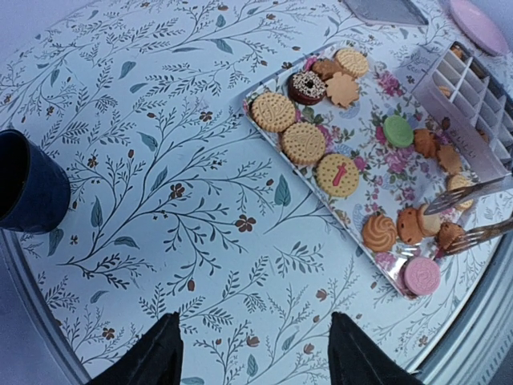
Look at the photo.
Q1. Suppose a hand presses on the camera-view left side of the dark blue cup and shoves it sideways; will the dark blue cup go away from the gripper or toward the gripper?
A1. toward the gripper

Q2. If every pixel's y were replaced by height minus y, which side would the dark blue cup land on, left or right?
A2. left

